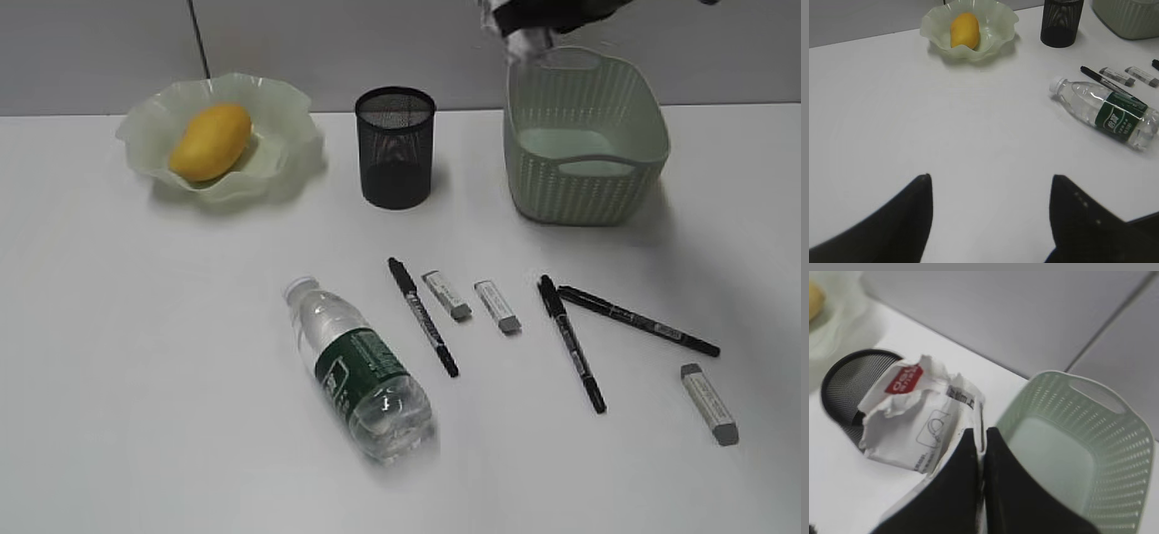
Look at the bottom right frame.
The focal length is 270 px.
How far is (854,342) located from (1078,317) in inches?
11.63

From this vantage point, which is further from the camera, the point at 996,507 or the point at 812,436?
the point at 812,436

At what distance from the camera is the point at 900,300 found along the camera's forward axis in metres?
0.400

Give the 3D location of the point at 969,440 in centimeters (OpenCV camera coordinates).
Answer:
(-0.6, 1.9, 10.4)

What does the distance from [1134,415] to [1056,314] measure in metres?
0.131

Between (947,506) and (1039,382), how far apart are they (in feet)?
0.828

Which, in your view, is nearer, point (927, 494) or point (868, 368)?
point (927, 494)

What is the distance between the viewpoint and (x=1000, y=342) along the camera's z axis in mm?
364

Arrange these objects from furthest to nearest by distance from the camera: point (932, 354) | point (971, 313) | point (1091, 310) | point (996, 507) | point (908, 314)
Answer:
point (908, 314)
point (932, 354)
point (971, 313)
point (1091, 310)
point (996, 507)

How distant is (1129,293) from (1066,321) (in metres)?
0.065

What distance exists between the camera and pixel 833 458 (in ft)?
1.006

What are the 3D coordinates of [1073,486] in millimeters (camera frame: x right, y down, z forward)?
(106, 113, 326)

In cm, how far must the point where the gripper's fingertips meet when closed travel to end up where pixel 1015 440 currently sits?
22.8

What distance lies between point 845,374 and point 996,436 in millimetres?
205

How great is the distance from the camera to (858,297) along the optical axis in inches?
15.68

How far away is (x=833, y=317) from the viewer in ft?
1.247

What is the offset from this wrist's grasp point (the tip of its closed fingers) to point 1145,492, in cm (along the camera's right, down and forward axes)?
(14.3, 6.3, 11.8)

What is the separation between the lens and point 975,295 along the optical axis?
0.324m

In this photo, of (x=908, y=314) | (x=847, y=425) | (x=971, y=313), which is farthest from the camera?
(x=908, y=314)

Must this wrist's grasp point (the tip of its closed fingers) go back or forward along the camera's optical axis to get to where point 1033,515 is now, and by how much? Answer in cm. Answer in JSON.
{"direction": "back", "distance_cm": 6.0}

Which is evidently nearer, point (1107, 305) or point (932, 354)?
point (1107, 305)

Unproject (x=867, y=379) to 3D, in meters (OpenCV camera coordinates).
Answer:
(-0.115, -0.013, 0.265)

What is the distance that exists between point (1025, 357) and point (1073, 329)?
0.084 meters

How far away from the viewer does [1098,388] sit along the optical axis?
28.0cm

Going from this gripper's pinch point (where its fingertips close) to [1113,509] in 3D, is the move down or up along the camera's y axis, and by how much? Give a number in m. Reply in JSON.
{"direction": "down", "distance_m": 0.091}

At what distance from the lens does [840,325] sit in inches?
14.84

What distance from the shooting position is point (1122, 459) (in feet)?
0.978
